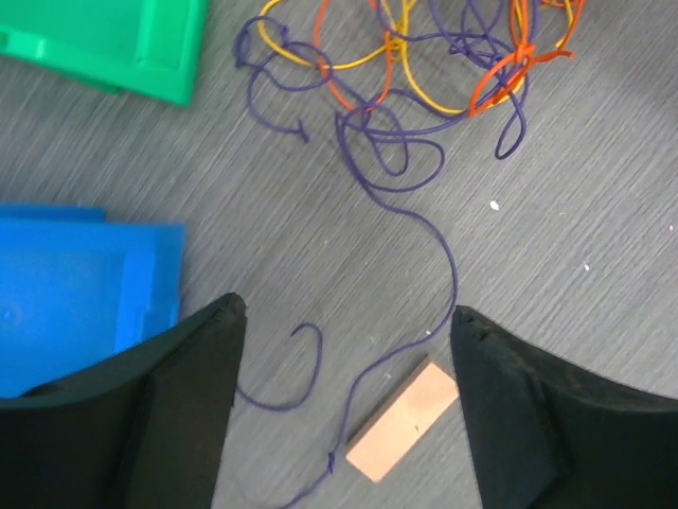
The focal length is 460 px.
**Question:** Which vertical line of a 3x3 composition grid lies farther from the blue bin at column 39, row 294: right or left?
**Answer:** right

**Question:** Does a rightward nudge carry the green bin at column 120, row 42 toward the centre or away from the centre of the image?
**Answer:** toward the centre

